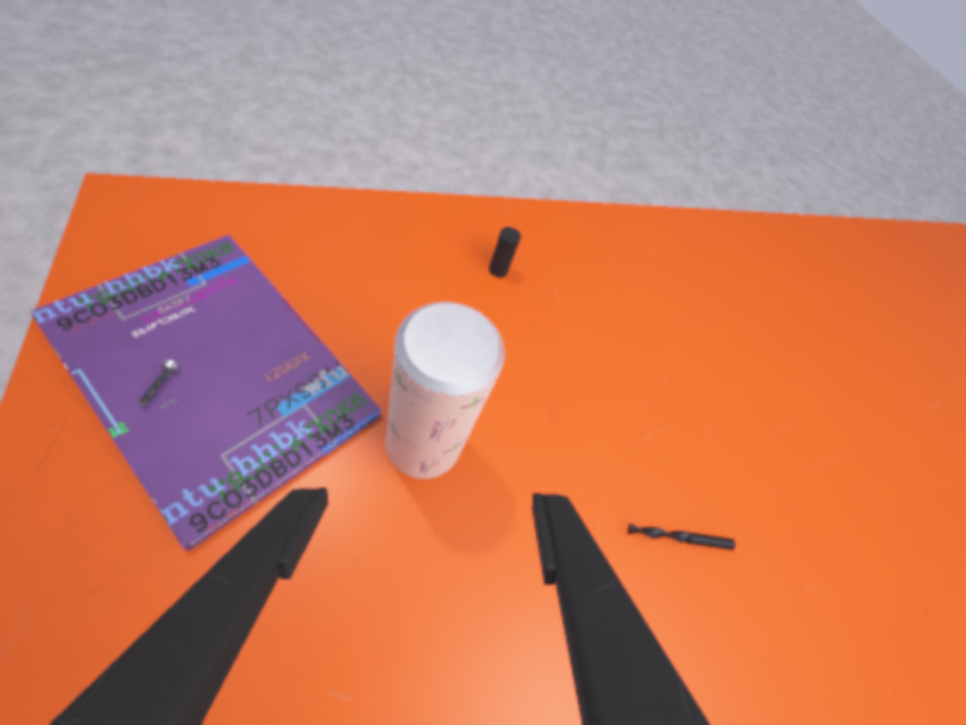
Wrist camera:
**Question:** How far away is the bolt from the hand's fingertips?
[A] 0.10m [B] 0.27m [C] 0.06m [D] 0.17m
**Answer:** B

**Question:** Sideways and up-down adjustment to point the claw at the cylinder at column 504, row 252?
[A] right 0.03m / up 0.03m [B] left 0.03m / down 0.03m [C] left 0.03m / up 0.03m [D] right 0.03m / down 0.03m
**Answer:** A

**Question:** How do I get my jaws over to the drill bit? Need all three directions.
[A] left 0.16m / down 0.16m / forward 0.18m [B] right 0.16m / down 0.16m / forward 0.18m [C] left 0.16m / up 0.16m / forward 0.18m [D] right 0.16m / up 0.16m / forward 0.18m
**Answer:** B

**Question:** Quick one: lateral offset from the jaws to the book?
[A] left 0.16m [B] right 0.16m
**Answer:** A

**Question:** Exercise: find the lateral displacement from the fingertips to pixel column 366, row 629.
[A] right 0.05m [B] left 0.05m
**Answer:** B

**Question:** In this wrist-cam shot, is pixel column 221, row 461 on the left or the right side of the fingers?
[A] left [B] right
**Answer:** A

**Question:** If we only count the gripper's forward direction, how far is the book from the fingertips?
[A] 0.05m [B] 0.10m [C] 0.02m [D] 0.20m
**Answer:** D

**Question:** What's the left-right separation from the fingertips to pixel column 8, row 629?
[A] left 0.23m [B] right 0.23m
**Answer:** A

